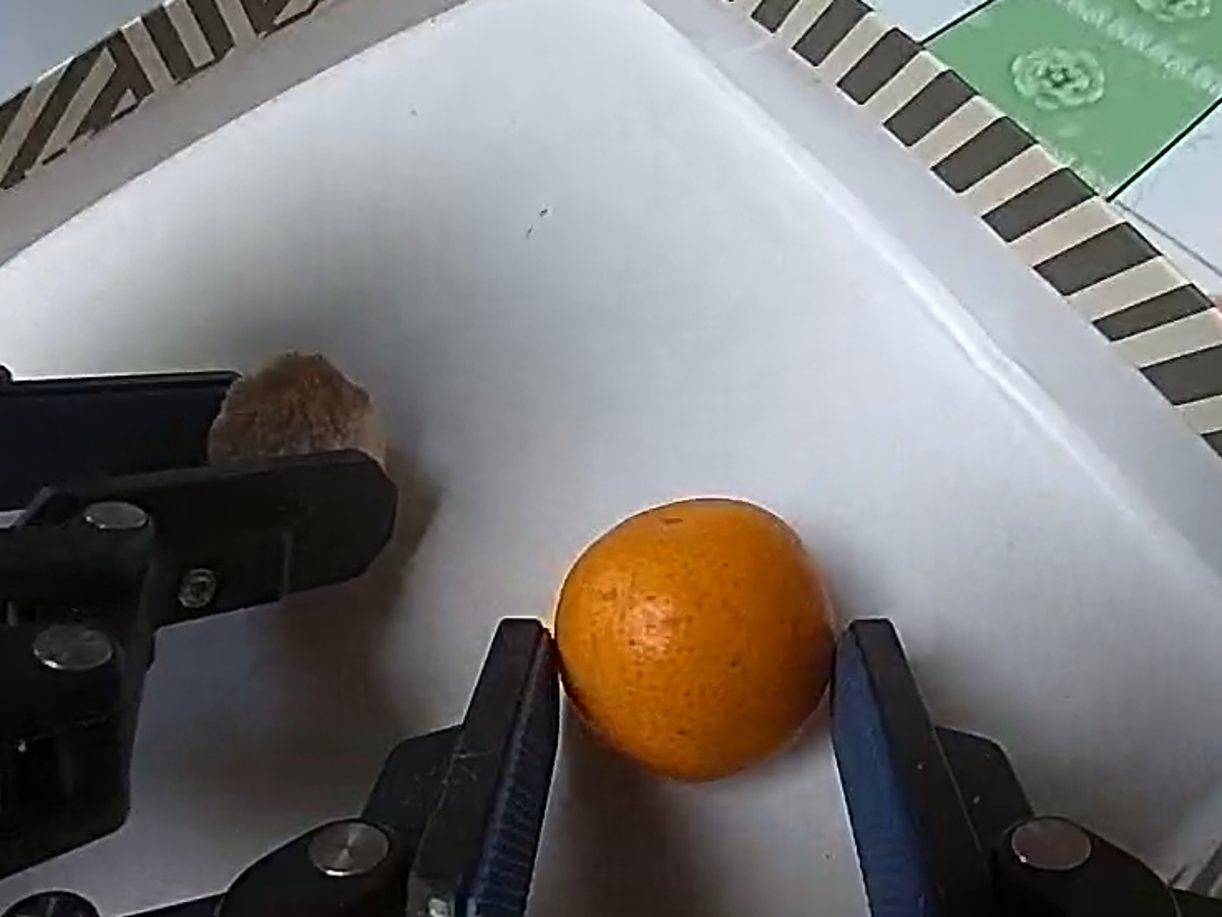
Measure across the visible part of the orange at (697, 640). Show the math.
True span: about 3.3 cm
Opposite edges: (659, 505), (736, 775)
Span in pixels = sqrt((736 - 659)^2 + (775 - 505)^2) = 281 px
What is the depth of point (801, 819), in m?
0.123
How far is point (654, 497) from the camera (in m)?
0.151
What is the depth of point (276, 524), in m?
0.121
